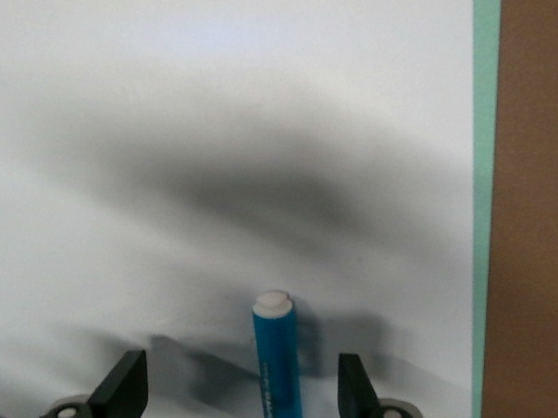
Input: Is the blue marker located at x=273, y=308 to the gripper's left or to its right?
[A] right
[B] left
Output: A
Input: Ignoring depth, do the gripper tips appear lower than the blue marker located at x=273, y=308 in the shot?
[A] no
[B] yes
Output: B
